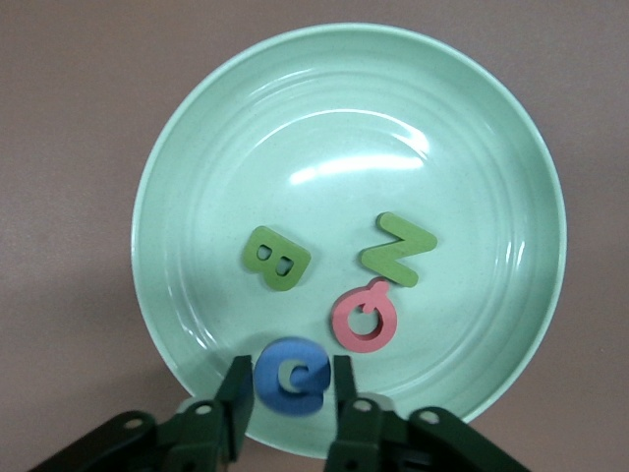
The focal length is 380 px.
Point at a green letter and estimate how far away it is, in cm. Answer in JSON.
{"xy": [416, 240], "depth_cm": 18.7}
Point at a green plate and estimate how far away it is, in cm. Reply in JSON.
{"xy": [330, 127], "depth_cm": 18.5}
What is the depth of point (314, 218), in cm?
18.8
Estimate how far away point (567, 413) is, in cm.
20.7
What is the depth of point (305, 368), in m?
0.144
